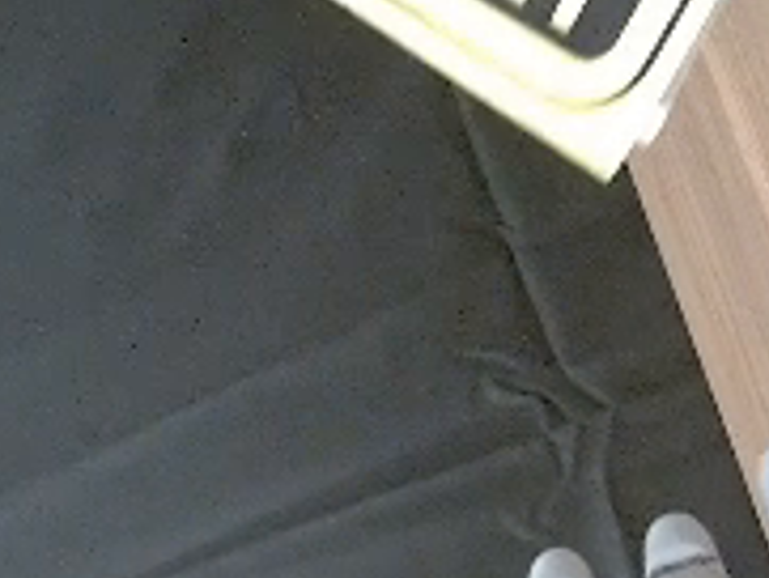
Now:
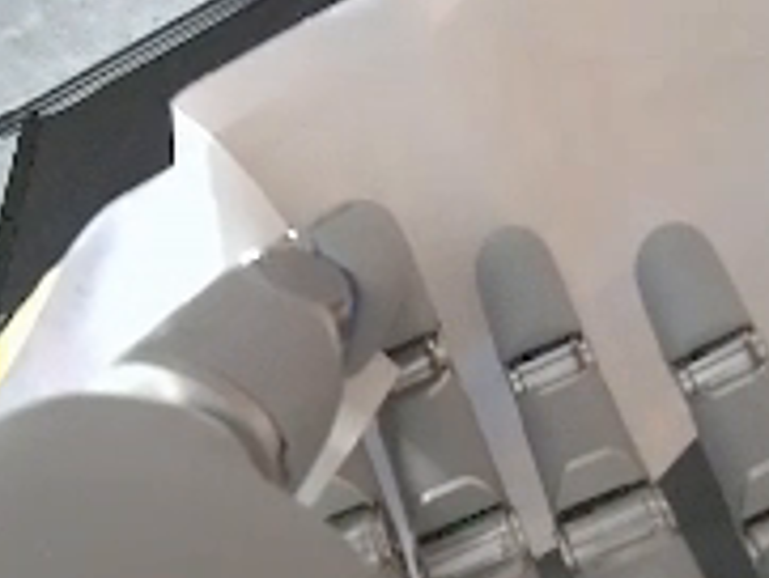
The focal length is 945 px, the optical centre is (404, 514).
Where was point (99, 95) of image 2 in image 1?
out of view
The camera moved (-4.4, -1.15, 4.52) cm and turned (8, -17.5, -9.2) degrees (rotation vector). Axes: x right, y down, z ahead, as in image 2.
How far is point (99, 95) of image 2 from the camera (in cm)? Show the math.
Match in image 1: out of view, so can't triangulate
Depth ~ 100.8 cm
